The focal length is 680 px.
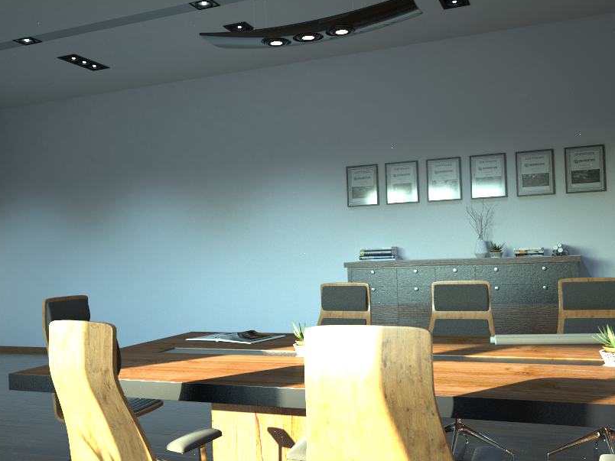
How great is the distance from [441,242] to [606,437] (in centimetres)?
381

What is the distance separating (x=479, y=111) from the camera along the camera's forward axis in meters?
7.65

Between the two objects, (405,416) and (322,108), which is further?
(322,108)

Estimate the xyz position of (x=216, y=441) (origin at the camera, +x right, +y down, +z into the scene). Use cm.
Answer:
(-49, 114, 361)

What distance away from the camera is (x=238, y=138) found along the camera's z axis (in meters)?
8.71

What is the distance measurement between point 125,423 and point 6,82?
7.56m

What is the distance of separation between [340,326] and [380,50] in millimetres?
6501

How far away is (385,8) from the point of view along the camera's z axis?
346cm

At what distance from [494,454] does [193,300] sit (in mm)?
7050

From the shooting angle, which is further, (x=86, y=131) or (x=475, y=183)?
(x=86, y=131)

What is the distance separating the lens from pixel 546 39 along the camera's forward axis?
742 centimetres

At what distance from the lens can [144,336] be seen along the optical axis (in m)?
9.18

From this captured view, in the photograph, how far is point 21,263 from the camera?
998cm

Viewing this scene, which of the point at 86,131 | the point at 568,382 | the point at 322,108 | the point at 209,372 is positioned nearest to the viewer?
the point at 568,382

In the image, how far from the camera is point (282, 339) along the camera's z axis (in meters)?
4.37

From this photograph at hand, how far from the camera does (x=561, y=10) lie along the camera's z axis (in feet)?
23.1

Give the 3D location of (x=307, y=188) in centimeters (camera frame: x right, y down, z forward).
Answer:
(0, -52, 836)

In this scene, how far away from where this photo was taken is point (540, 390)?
8.53 feet

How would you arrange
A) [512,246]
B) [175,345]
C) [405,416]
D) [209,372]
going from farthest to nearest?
1. [512,246]
2. [175,345]
3. [209,372]
4. [405,416]

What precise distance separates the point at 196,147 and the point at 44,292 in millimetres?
3269

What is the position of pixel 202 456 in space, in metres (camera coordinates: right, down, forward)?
(-0.40, 0.86, 2.54)

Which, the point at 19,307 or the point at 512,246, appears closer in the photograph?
the point at 512,246

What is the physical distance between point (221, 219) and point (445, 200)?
2.88m
